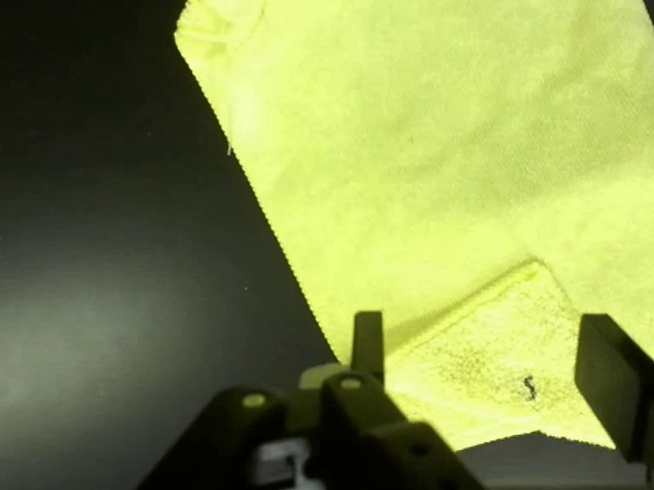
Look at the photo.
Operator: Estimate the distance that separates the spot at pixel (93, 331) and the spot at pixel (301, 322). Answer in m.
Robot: 0.098 m
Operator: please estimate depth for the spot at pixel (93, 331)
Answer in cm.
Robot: 29.2 cm
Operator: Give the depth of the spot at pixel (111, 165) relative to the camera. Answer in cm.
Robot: 28.4 cm
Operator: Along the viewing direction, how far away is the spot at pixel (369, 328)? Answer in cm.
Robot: 15.2 cm
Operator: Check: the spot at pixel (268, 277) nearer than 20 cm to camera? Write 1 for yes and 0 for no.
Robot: 0
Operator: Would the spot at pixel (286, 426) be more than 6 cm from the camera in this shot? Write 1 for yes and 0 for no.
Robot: 1
